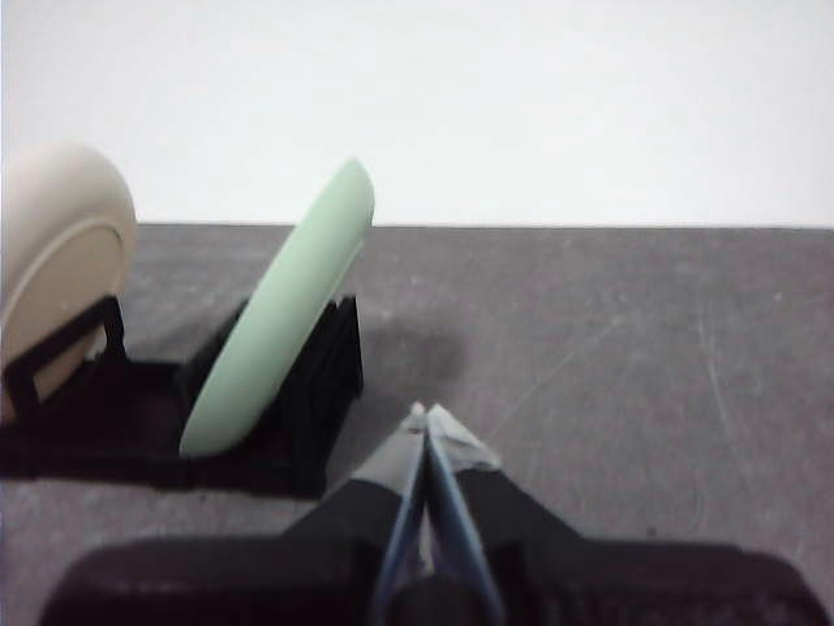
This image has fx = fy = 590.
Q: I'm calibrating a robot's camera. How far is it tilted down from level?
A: 26 degrees
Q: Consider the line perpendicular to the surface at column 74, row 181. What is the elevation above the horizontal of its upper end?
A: 2 degrees
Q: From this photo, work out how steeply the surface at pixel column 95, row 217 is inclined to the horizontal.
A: 71 degrees
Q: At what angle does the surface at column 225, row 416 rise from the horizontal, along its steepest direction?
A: 59 degrees
